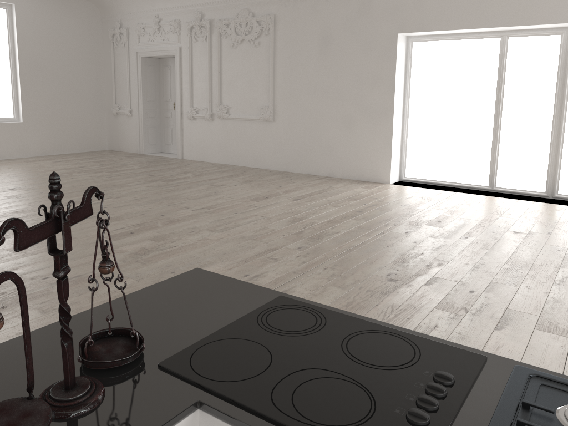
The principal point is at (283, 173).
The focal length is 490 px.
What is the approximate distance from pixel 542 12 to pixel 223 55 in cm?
613

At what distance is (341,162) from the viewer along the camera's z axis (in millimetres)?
9215

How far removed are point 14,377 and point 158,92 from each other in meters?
12.1

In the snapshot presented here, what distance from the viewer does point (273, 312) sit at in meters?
1.44

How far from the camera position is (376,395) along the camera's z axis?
1.04 metres

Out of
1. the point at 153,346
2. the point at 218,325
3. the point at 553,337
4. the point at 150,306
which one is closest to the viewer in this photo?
the point at 153,346

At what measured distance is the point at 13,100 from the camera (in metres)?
11.3

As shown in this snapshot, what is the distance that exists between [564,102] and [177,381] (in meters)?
7.87

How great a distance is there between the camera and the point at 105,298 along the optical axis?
12.0ft

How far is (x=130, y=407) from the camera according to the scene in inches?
39.4

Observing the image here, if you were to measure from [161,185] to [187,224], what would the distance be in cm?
265

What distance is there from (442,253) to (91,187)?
4.35 m

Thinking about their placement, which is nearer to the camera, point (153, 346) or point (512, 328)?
point (153, 346)

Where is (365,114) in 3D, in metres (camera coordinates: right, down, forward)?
(1.46, -1.07, 8.82)

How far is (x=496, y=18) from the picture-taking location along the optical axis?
7406 mm

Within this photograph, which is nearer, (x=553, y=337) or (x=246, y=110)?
(x=553, y=337)

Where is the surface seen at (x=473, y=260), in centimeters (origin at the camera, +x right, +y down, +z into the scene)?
(180, 83, 466)

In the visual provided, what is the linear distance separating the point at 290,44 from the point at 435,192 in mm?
4000

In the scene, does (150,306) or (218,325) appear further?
(150,306)

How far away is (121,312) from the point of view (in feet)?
4.72

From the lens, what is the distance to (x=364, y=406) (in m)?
1.01

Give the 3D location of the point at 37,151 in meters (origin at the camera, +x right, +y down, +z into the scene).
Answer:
(-5.88, -0.54, 11.69)

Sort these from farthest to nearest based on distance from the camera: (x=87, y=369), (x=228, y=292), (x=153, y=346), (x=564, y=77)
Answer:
1. (x=564, y=77)
2. (x=228, y=292)
3. (x=153, y=346)
4. (x=87, y=369)
